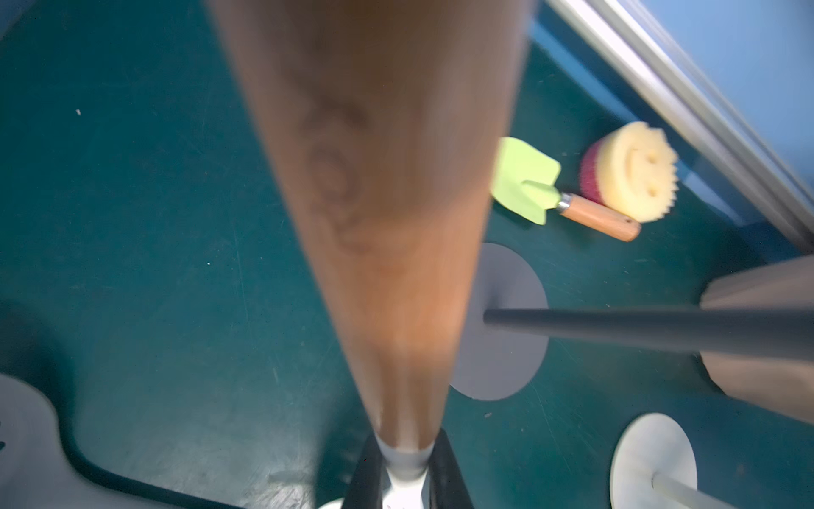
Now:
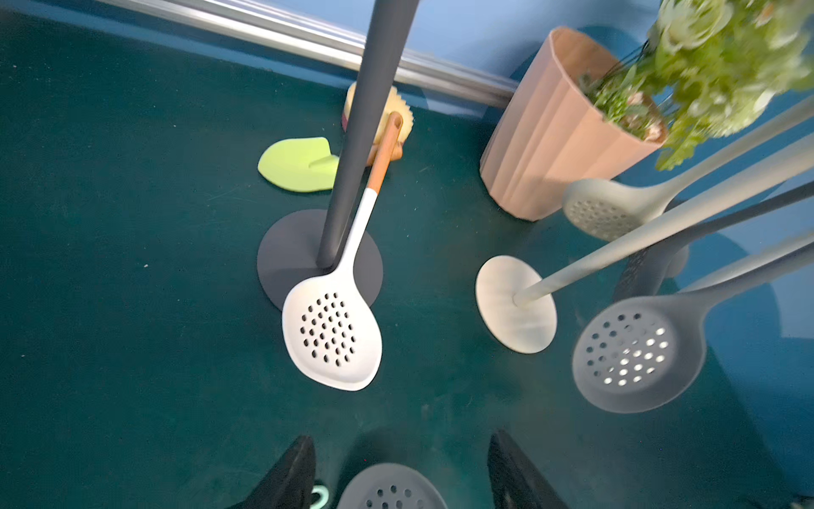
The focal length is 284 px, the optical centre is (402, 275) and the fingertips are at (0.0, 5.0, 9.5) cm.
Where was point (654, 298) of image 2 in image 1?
out of view
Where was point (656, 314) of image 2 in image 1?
out of view
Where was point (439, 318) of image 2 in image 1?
[567, 450]
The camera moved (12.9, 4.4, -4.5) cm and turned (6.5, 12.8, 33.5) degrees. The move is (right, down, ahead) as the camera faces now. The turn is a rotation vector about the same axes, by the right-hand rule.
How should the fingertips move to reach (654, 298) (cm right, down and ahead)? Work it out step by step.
Same point in image 1: out of view, so can't triangulate
Depth ≈ 23.1 cm
Right of the camera ≈ 20.6 cm
Down from the camera ≈ 1.7 cm
Offset = (right, down, depth) - fingertips = (20.6, 1.7, 23.1) - (0.0, 5.0, 9.5) = (20.6, -3.3, 13.6) cm
Between the fingers? no
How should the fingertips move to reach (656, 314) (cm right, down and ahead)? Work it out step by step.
Same point in image 1: out of view, so can't triangulate
Depth ≈ 23.4 cm
Right of the camera ≈ 21.0 cm
Down from the camera ≈ 2.9 cm
Offset = (right, down, depth) - fingertips = (21.0, 2.9, 23.4) - (0.0, 5.0, 9.5) = (21.0, -2.1, 13.9) cm
Between the fingers? no
